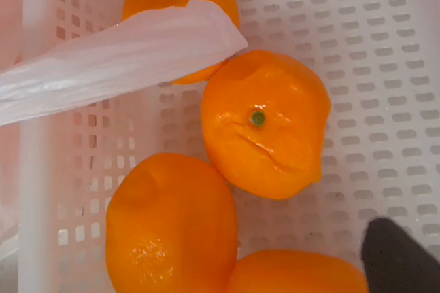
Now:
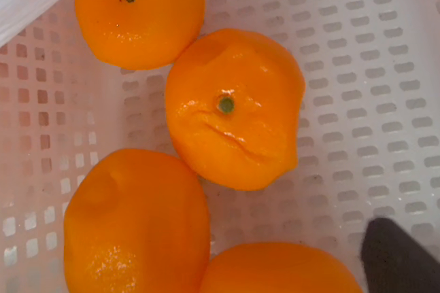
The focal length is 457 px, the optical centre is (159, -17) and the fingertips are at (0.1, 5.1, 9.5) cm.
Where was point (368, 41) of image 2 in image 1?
[392, 70]
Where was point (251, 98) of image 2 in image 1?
[281, 113]
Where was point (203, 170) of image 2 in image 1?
[234, 178]
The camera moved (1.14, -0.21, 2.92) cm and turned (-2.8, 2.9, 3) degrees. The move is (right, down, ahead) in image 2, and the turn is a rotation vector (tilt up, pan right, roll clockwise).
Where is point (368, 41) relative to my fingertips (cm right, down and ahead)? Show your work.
Same point in image 1: (392, 70)
Lens distortion: small
With the camera's turn undone = (392, 70) rotated by (2.8, -2.9, -3) degrees = (365, 34)
Shift in y = 34 − 41 = -7 px, too small to triangulate
Estimated depth ≈ 27.0 cm
Right of the camera ≈ 12.4 cm
Down from the camera ≈ 3.2 cm
From the fingertips = (right, down, depth) − fingertips = (12.4, 3.2, 27.0) − (0.1, 5.1, 9.5) = (12.3, -1.9, 17.5) cm
Would closing now pinch that exact spot? no
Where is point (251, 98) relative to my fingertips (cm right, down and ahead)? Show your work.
Same point in image 1: (281, 113)
Lens distortion: small, but non-square pixels can throw off triangulation
Estimated depth ≈ 22.1 cm
Right of the camera ≈ 4.5 cm
Down from the camera ≈ 5.2 cm
From the fingertips = (right, down, depth) − fingertips = (4.5, 5.2, 22.1) − (0.1, 5.1, 9.5) = (4.4, 0.1, 12.6) cm
Would closing now pinch that exact spot? no
